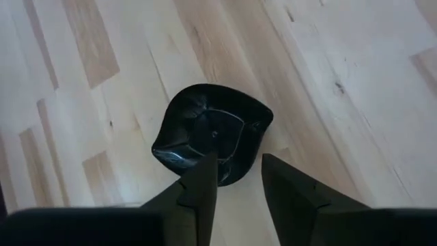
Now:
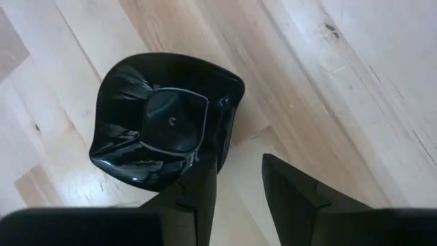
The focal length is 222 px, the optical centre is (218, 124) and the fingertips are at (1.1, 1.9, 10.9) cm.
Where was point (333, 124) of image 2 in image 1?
[333, 152]
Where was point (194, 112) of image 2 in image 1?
[232, 130]
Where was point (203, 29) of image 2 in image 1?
[248, 72]
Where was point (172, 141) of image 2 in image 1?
[211, 149]
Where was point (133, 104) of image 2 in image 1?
[189, 118]
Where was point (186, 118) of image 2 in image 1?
[225, 133]
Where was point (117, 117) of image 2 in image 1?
[176, 125]
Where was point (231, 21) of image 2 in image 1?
[269, 70]
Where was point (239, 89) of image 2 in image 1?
[268, 118]
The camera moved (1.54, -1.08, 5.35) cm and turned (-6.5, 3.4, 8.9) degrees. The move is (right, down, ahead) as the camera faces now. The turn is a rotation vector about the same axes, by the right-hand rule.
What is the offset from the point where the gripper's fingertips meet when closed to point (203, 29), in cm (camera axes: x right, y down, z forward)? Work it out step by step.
In image 1: (248, 72)
Lens distortion: small
With the camera's turn undone = (248, 72) rotated by (6.5, -3.4, -8.9) degrees = (225, 42)
Parallax in x = 225 − 203 = 22 px
Pixels from centre = 225 − 218 = 7 px
Depth = (focal length × move right − pixels from centre × move ahead) / parallax = (222 × 1.54 − 7 × 5.35) / 22 = (341.88 − 37.45) / 22 = 304.43 / 22 = 13.8 cm
Right of the camera = (x − centre x) × depth / focal length = (203 − 218) × 13.8 / 222 = -0.9 cm
Down from the camera = (y − centre y) × depth / focal length = (29 − 124) × 13.8 / 222 = -5.9 cm
From the fingertips = (right, down, depth) − fingertips = (-0.9, -5.9, 13.8) − (1.1, 1.9, 10.9) = (-2.0, -7.8, 2.9) cm
Between the fingers? no
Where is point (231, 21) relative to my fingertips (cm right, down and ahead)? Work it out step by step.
In image 1: (269, 70)
Lens distortion: small
With the camera's turn undone = (269, 70) rotated by (6.5, -3.4, -8.9) degrees = (246, 37)
Parallax in y = 37 − 21 = 16 px
Pixels from centre = 37 − 124 = -87 px
Depth = (focal length × move down − pixels from centre × move ahead) / parallax = (222 × (-1.08) − (-87) × 5.35) / 16 = (-239.76 − (-465.45)) / 16 = 225.69 / 16 = 14.1 cm
Right of the camera = (x − centre x) × depth / focal length = (231 − 218) × 14.1 / 222 = 0.8 cm
Down from the camera = (y − centre y) × depth / focal length = (21 − 124) × 14.1 / 222 = -6.5 cm
From the fingertips = (right, down, depth) − fingertips = (0.8, -6.5, 14.1) − (1.1, 1.9, 10.9) = (-0.3, -8.4, 3.2) cm
Between the fingers? no
